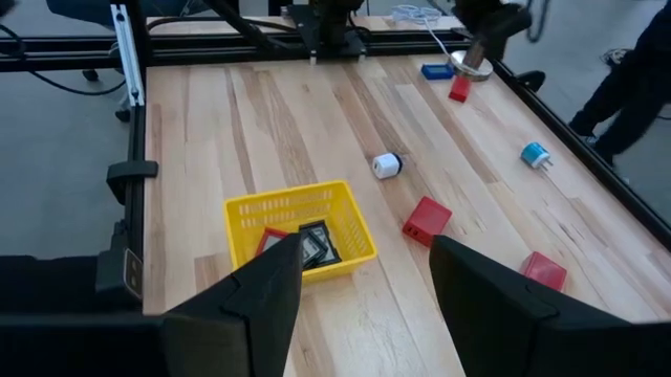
Q: lateral offset of the yellow basket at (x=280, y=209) from the end effector's fingertips. [mm] Return JSON. Use signs: + is right.
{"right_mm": -82}
Relative to where the hand is now, is the red block at (x=430, y=218) left or right? Return JSON.
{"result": "right"}
how much further does the gripper need to advance to be level with the red block at (x=430, y=218)
[mm] Return JSON.
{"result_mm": 315}
How far in front of the tool tip does the yellow basket sit along the approach axis, ignoring sideways offset, in mm? Return JSON.
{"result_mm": 295}
